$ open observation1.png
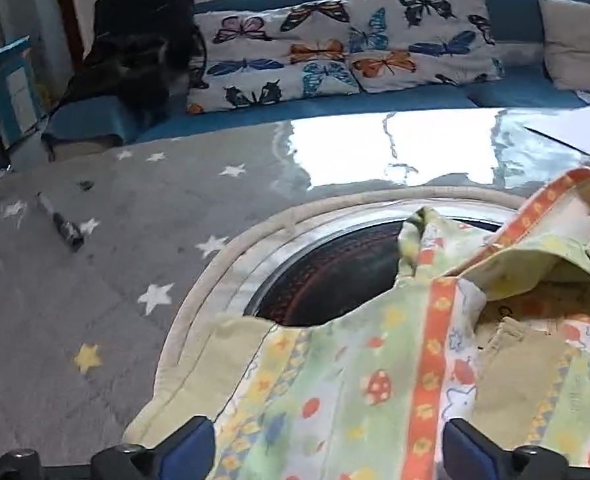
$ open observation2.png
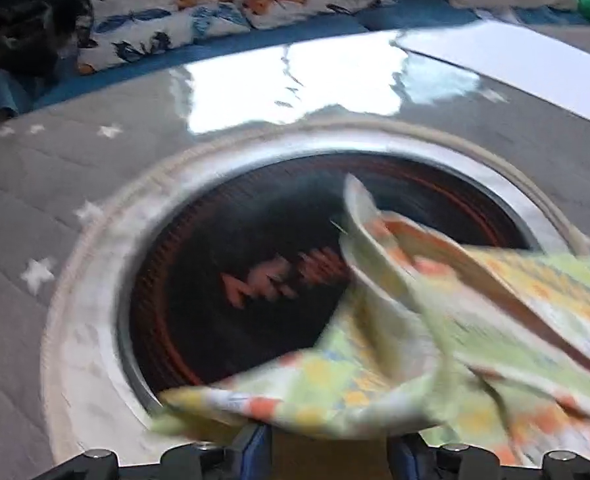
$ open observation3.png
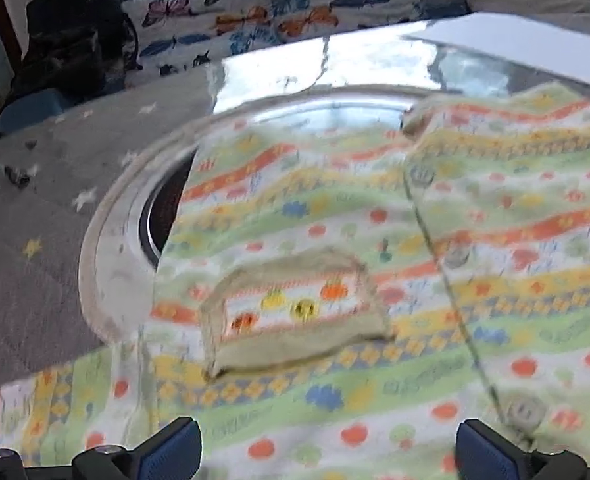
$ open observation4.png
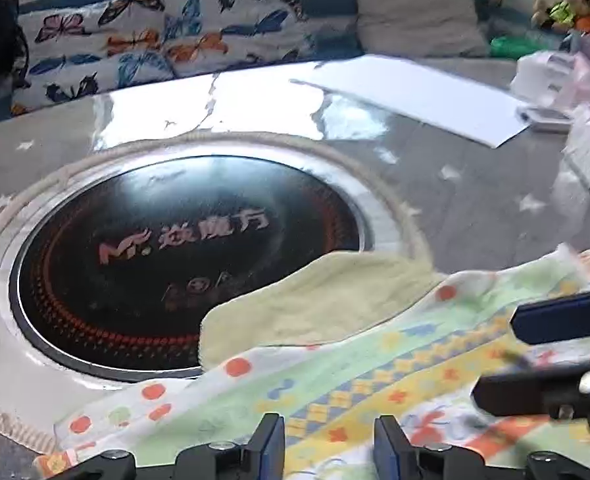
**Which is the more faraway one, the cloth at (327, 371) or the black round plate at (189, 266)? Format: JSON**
{"result": "black round plate"}

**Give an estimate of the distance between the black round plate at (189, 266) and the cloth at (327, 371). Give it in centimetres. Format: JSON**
{"result_cm": 13.0}

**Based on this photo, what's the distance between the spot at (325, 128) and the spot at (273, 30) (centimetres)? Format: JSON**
{"result_cm": 154.3}

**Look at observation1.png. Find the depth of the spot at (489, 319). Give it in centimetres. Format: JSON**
{"result_cm": 23.5}

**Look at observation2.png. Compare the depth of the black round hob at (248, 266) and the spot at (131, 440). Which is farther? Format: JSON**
{"result": "black round hob at (248, 266)"}

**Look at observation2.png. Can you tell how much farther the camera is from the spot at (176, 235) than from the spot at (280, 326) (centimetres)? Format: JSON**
{"result_cm": 5.9}

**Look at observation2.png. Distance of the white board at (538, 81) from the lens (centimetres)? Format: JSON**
{"result_cm": 40.8}

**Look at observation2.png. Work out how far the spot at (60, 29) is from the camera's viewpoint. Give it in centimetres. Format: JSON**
{"result_cm": 142.5}

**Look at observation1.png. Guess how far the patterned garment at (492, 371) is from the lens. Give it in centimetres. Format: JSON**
{"result_cm": 20.3}

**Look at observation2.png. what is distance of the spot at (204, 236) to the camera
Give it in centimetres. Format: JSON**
{"result_cm": 28.6}

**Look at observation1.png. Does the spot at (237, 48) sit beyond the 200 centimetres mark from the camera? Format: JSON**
{"result": false}

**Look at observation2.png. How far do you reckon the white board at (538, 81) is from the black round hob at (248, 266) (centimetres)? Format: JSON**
{"result_cm": 33.6}

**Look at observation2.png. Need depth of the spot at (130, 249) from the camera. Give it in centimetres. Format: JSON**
{"result_cm": 28.5}

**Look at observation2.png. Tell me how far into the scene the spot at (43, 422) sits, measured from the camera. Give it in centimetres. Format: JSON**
{"result_cm": 19.9}

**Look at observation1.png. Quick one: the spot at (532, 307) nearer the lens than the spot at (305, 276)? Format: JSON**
{"result": true}

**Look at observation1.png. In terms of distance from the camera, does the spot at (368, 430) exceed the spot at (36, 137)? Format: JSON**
{"result": false}

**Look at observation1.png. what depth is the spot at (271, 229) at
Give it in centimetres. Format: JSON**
{"result_cm": 34.9}

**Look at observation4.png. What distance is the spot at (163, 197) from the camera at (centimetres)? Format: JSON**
{"result_cm": 34.8}

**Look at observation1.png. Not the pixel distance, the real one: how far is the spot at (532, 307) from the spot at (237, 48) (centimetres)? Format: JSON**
{"result_cm": 165.6}

